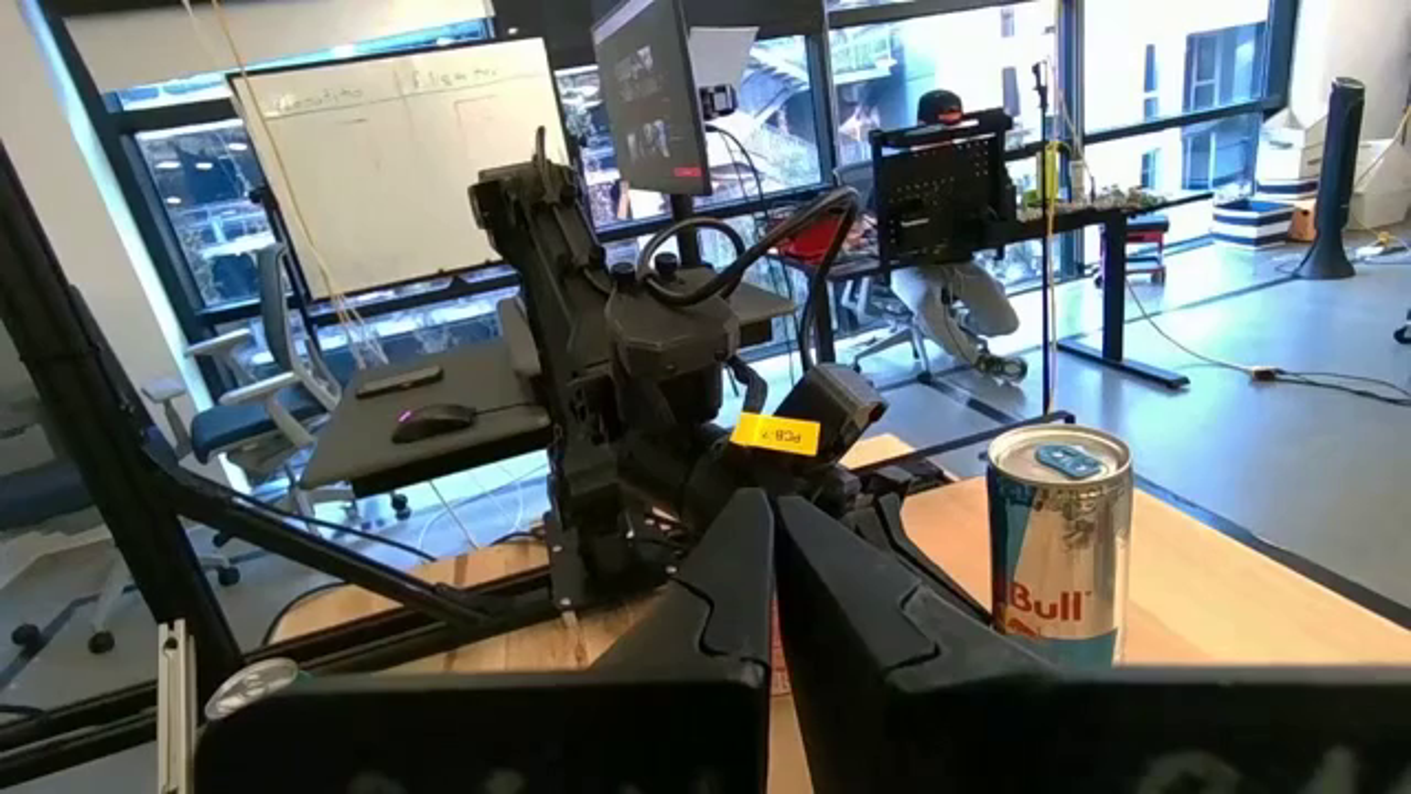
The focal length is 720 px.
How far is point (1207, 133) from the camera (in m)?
4.11
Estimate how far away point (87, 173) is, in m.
2.75
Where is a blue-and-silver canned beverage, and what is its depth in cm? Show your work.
Pixel: (1061, 464)
Edge pixels: (993, 546), (1127, 546)
Size in pixels = 1127 - 993 = 134 px
Real size ≈ 5.0 cm
Depth = focal length × real size / size in pixels = 720 × 5.0 / 134 = 26.9 cm
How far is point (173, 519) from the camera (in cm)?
58.5
